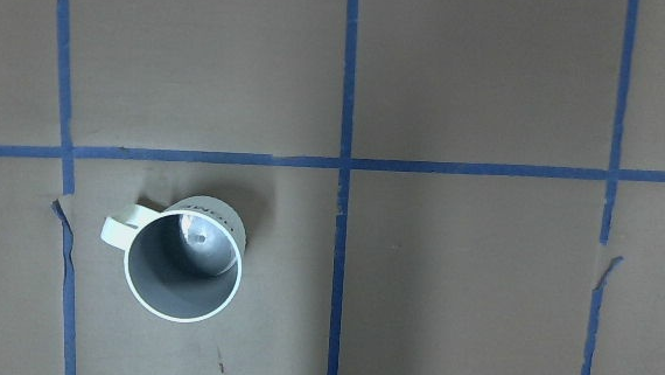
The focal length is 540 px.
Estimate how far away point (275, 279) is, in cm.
49.0
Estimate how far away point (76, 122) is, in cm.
46.4
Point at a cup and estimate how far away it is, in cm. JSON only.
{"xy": [183, 250], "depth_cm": 48.4}
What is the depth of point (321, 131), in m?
0.471
